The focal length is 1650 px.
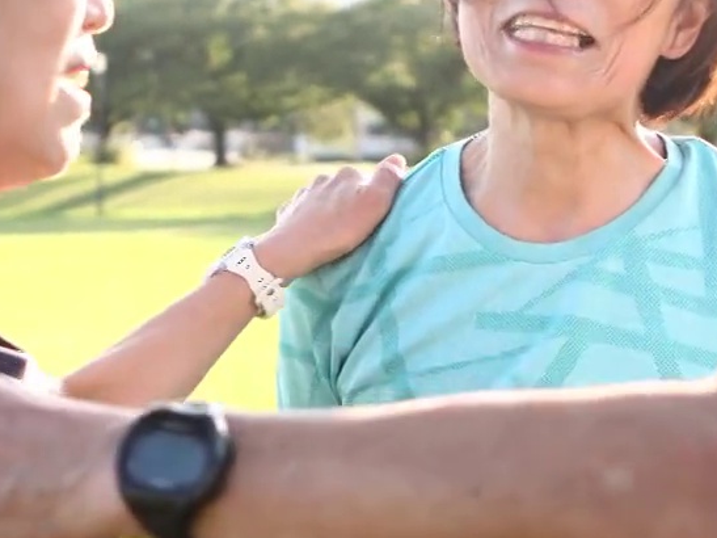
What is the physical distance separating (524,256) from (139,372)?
64 cm

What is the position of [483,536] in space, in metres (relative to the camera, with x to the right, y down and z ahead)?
(0.09, 0.20, 1.26)

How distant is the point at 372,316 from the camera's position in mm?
2684

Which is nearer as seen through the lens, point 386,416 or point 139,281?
point 386,416

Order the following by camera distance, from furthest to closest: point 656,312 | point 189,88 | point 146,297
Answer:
point 189,88 → point 146,297 → point 656,312

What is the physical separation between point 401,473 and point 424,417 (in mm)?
52

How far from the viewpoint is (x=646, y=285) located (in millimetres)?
2580

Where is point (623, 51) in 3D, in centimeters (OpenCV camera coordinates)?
(42, -35, 267)

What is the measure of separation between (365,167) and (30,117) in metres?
1.31

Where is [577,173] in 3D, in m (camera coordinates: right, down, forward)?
(0.35, -0.15, 2.67)

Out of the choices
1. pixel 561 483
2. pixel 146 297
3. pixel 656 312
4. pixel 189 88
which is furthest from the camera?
pixel 189 88

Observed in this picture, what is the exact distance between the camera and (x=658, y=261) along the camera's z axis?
102 inches

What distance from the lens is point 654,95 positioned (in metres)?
2.92

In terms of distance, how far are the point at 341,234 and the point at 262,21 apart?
60758mm

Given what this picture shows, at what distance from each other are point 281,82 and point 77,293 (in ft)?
141

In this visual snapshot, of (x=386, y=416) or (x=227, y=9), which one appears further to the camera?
(x=227, y=9)

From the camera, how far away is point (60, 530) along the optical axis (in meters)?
1.36

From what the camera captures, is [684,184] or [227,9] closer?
[684,184]

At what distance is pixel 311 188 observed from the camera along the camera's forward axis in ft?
9.30

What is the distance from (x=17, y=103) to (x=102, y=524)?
2.58ft

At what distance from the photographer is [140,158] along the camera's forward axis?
6888 centimetres

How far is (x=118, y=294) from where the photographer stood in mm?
18775

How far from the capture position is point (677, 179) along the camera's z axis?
269 cm
